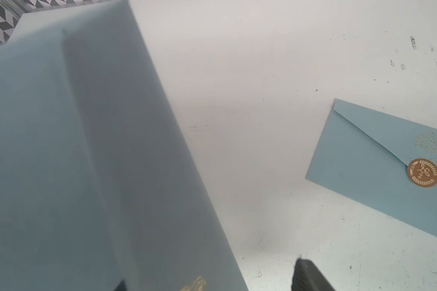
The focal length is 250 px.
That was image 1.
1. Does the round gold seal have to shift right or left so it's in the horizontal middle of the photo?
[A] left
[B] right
[A]
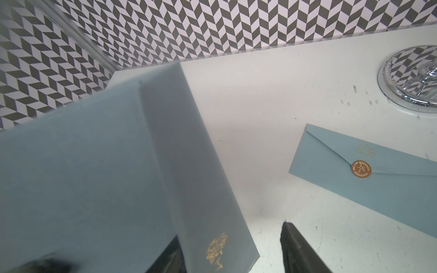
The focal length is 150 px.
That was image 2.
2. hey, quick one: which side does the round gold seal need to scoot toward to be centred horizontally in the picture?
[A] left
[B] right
[A]
